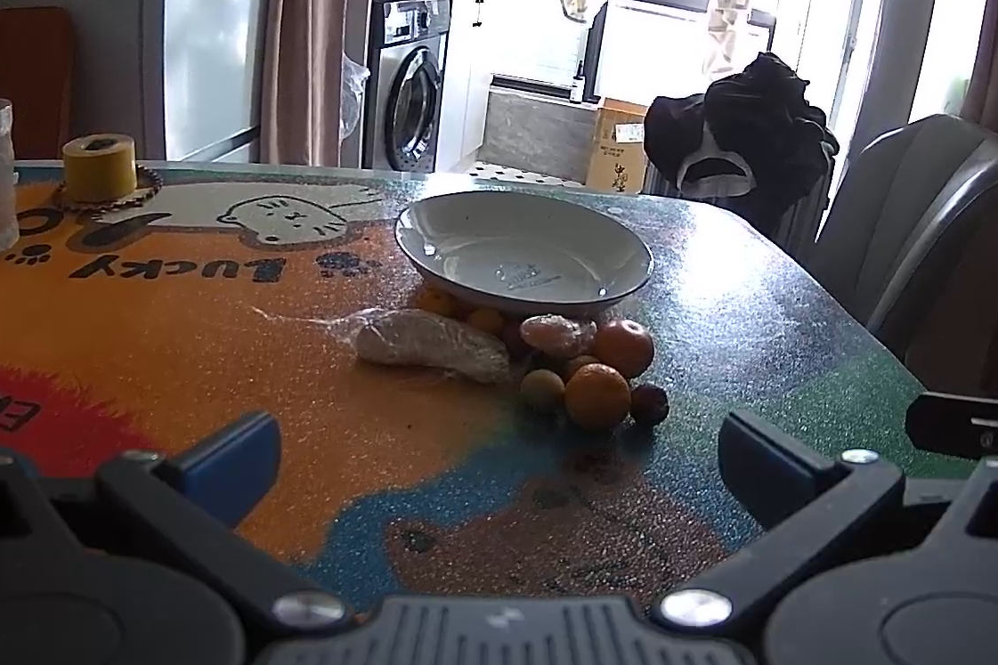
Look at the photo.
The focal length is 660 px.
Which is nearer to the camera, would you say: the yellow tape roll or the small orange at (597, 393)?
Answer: The small orange
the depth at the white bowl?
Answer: 567 millimeters
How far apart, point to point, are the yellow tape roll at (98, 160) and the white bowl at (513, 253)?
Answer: 417 millimeters
